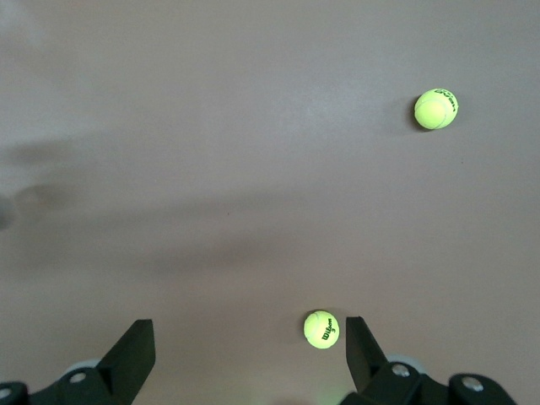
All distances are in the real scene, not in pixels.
> What is the distance between the point at <107, 126> and the point at <444, 92>, measured point to point? Round it.
Looks like 60 centimeters.
> Check whether the distance from the camera to the point at <52, 307> exceeds 130 centimeters. (yes/no)
no
> Give the depth of the point at <107, 126> relative to the camera. Round it.
Looks like 61 centimeters.
> Compute the depth of the point at <444, 92> in camera coordinates. Round it.
Somewhere near 53 centimeters.
> How far is the point at <52, 307> away from the point at <83, 13>? Round it.
Just about 58 centimeters.
> How far off is the point at <504, 247> from the point at <132, 45>? Round it.
79 centimeters or so.
> What depth would a depth sensor at the camera report for the point at <504, 247>? Round it.
Roughly 62 centimeters.
